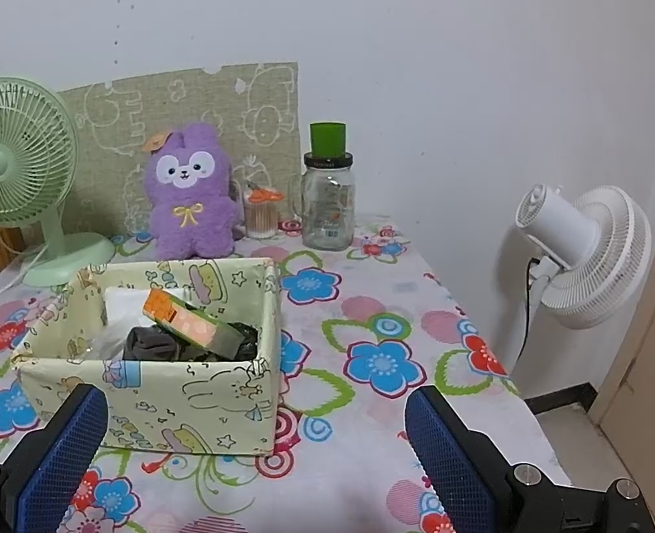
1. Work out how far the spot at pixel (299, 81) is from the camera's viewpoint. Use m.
about 0.631 m
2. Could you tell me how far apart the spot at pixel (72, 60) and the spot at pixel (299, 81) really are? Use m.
about 0.401 m
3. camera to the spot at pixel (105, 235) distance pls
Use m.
about 0.679 m
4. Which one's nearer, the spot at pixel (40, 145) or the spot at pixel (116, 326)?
the spot at pixel (116, 326)
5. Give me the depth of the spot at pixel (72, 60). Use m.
about 0.524 m
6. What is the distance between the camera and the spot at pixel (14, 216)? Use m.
about 0.429 m
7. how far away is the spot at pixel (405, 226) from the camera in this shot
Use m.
about 0.785 m
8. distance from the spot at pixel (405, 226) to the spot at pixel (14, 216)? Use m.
about 0.683 m
